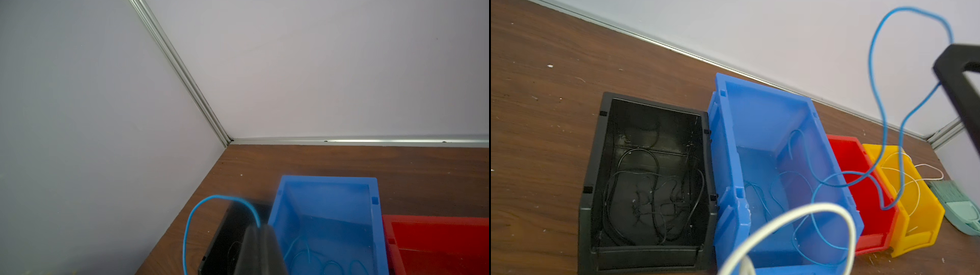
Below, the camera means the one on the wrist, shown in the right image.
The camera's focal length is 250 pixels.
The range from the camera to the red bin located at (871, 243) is 39 cm.
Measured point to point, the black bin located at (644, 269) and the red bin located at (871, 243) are 33 cm apart.
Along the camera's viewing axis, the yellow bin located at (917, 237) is 43 cm out.
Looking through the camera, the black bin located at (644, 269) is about 25 cm away.
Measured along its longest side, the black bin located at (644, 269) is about 18 cm.
